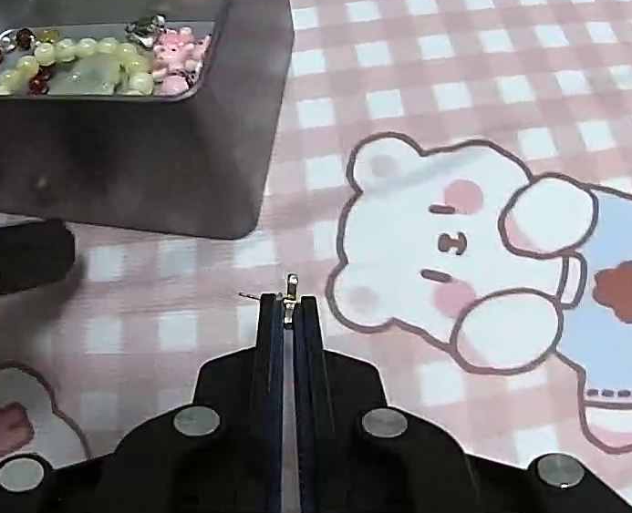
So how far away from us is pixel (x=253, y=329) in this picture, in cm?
approximately 16.0 cm
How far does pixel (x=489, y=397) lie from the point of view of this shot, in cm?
approximately 14.7 cm
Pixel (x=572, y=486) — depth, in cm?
approximately 6.8 cm
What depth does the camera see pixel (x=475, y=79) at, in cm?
approximately 18.9 cm
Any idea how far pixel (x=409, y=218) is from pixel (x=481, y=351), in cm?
approximately 4.6 cm
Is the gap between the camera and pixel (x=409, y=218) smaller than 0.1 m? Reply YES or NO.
NO
